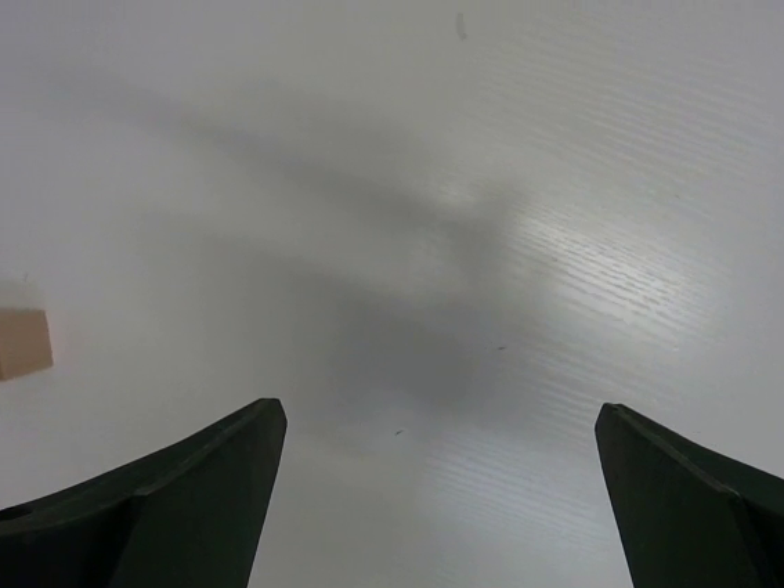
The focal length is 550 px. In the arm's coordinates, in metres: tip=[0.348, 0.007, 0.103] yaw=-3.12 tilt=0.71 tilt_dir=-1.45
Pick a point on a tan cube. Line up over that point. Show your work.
Tan cube: pixel (22, 346)
Spot straight below the gripper: (457, 347)
Gap right in the picture ≈ -0.215 m
Gap up in the picture ≈ 0.001 m
Picture right, in the arm's axes = (cos(yaw), sin(yaw)) = (cos(-3.12), sin(-3.12)) = (-1.000, -0.022)
Picture up, in the arm's axes = (-sin(yaw), cos(yaw)) = (0.022, -1.000)
Move = gap right × picture right + gap up × picture up = -0.215 × (-1.000, -0.022) + 0.001 × (0.022, -1.000) = (0.215, 0.004) m
Target = tip + move = (0.348, 0.007) + (0.215, 0.004) = (0.563, 0.011) m
Distance to move = √(0.215² + 0.004²) = 0.215 m
Already lined up (within 0.02 m)? 0.215 ≥ 0.02, so no
